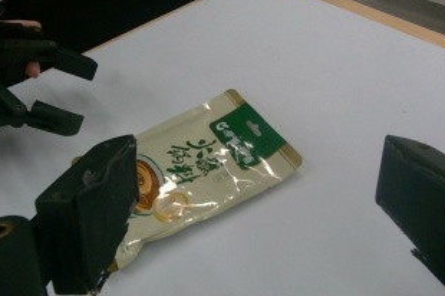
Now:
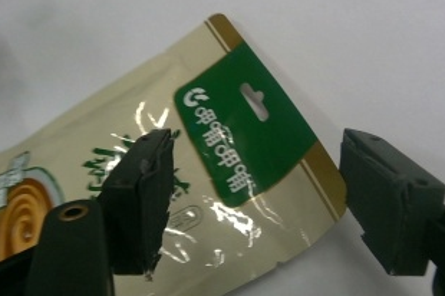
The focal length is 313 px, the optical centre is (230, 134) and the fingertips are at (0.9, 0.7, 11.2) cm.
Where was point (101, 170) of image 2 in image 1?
[178, 155]
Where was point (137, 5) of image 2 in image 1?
[179, 80]
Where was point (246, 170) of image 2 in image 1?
[251, 155]
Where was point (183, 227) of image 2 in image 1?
[222, 179]
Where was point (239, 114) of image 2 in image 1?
[245, 133]
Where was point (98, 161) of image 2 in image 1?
[175, 151]
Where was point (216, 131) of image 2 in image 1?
[235, 139]
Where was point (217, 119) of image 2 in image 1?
[235, 135]
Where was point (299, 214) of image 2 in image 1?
[277, 170]
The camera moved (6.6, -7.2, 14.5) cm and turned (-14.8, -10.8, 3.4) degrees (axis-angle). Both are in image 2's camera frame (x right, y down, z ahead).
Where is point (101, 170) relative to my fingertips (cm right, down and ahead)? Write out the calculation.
In image 1: (178, 155)
Lens distortion: small
Corrected for the turn = (178, 155) rotated by (14.8, 10.8, -3.4) degrees = (236, 75)
Parallax in x = 236 - 101 = 135 px
Pixels from centre = 236 - 230 = 6 px
Depth = (focal length × move right - pixels from centre × move ahead) / parallax = (313 × 6.6 - 6 × 14.5) / 135 = (2065.8 - 87) / 135 = 1978.8 / 135 = 14.7 cm
Right of the camera = (x - centre x) × depth / focal length = (101 - 230) × 14.7 / 313 = -6.1 cm
Down from the camera = (y - centre y) × depth / focal length = (170 - 134) × 14.7 / 313 = 1.7 cm
From the fingertips = (right, down, depth) - fingertips = (-6.1, 1.7, 14.7) - (0.9, 0.7, 11.2) = (-7.0, 1.0, 3.5) cm
Is that point where the fingertips would close? no
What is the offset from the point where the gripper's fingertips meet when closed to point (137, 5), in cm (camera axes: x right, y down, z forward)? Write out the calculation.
In image 1: (179, 80)
Lens distortion: small
Corrected for the turn = (179, 80) rotated by (14.8, 10.8, -3.4) degrees = (231, -6)
Parallax in x = 231 - 137 = 94 px
Pixels from centre = 231 - 230 = 1 px
Depth = (focal length × move right - pixels from centre × move ahead) / parallax = (313 × 6.6 - 1 × 14.5) / 94 = (2065.8 - 14.5) / 94 = 2051.3 / 94 = 21.8 cm
Right of the camera = (x - centre x) × depth / focal length = (137 - 230) × 21.8 / 313 = -6.5 cm
Down from the camera = (y - centre y) × depth / focal length = (5 - 134) × 21.8 / 313 = -9.0 cm
From the fingertips = (right, down, depth) - fingertips = (-6.5, -9.0, 21.8) - (0.9, 0.7, 11.2) = (-7.4, -9.7, 10.6) cm
Is that point where the fingertips would close? no
